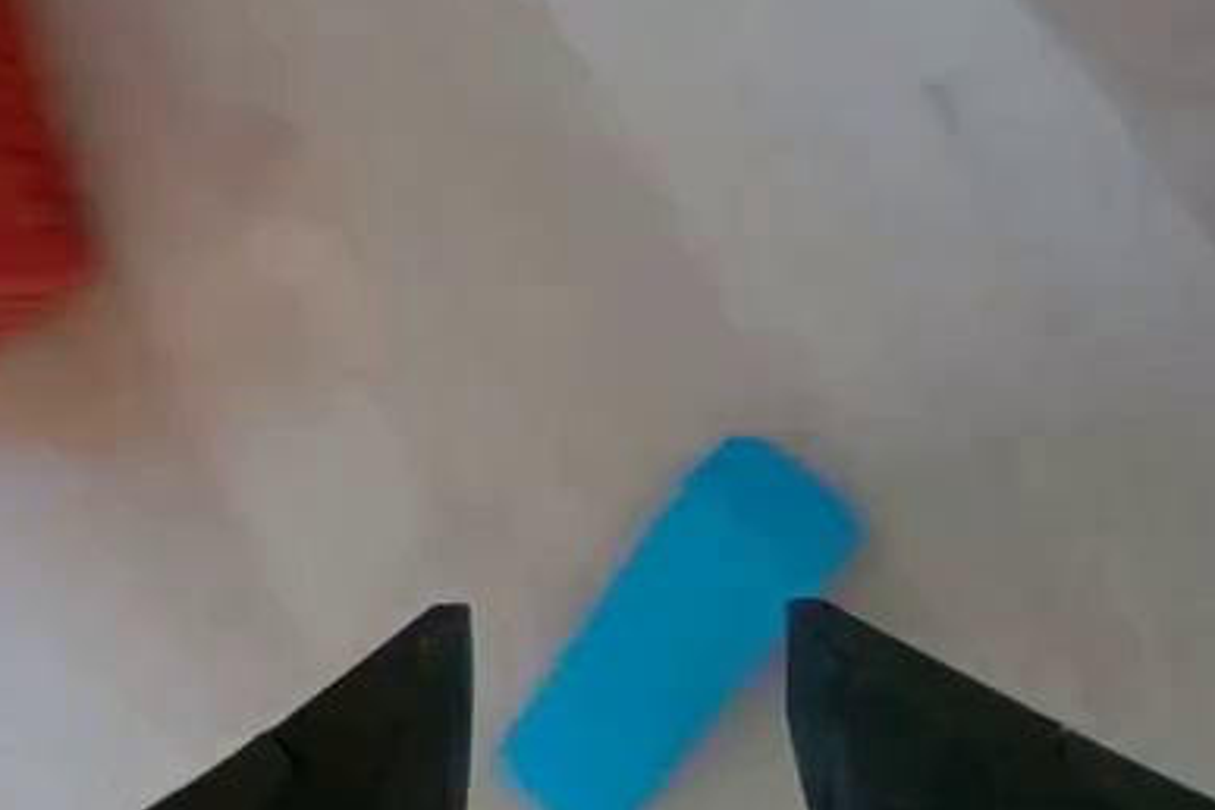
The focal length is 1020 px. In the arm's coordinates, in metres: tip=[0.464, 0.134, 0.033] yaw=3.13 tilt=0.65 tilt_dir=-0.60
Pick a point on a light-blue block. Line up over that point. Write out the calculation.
Light-blue block: at (682, 638)
Where the gripper would land: (697, 614)
Offset right in the picture ≈ -0.002 m
Offset up in the picture ≈ -0.003 m
Picture right, in the arm's axes = (cos(yaw), sin(yaw)) = (cos(3.13), sin(3.13)) = (-1.000, 0.012)
Picture up, in the arm's axes = (-sin(yaw), cos(yaw)) = (-0.012, -1.000)
Move = offset right × picture right + offset up × picture up = -0.002 × (-1.000, 0.012) + (-0.003) × (-0.012, -1.000) = (0.002, 0.003) m
New position = tip + move = (0.464, 0.134) + (0.002, 0.003) = (0.466, 0.137) m
Distance to move = √(0.002² + 0.003²) = 0.004 m
Lined up already (within 0.02 m)? 0.004 < 0.02, so yes
